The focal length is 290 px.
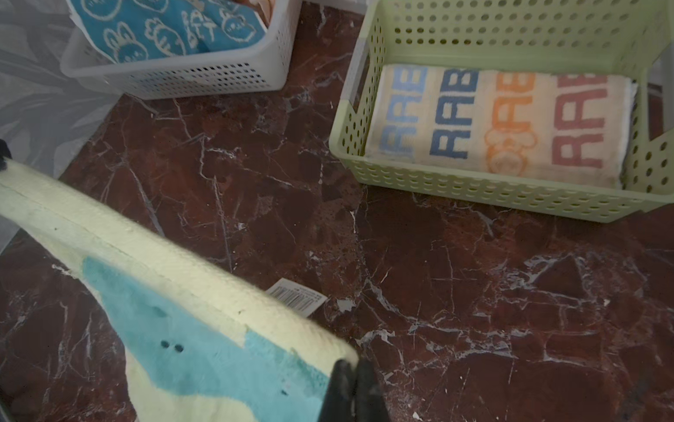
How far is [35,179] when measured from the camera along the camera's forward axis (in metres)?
0.182

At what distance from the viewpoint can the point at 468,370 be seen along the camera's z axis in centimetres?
28.2

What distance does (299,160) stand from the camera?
16.07 inches

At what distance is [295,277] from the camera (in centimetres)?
35.8

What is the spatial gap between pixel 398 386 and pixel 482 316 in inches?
4.22

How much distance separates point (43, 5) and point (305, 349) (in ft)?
2.293

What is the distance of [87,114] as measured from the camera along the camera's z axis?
0.595 meters

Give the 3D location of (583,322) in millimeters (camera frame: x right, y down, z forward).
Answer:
(232, 97, 268)

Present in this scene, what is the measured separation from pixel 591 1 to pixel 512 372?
0.355 meters

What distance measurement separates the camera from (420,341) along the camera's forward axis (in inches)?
11.84

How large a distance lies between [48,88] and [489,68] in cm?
72.5

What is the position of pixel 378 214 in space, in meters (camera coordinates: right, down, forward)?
(0.050, 0.004, 0.354)

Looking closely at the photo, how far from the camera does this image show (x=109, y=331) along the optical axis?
0.406m

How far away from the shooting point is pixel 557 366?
0.264 meters

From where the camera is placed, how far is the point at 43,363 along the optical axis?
42.0 cm

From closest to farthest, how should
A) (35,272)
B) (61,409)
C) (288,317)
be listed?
1. (288,317)
2. (61,409)
3. (35,272)

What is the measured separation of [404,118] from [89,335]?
495 millimetres

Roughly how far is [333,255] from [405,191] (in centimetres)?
11.3

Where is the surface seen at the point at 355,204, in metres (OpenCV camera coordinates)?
(0.023, -0.007, 0.366)

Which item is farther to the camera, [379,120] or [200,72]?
[200,72]

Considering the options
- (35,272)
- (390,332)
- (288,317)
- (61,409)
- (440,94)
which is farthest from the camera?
(35,272)

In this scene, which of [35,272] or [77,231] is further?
[35,272]

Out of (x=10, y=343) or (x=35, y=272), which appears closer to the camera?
(x=10, y=343)
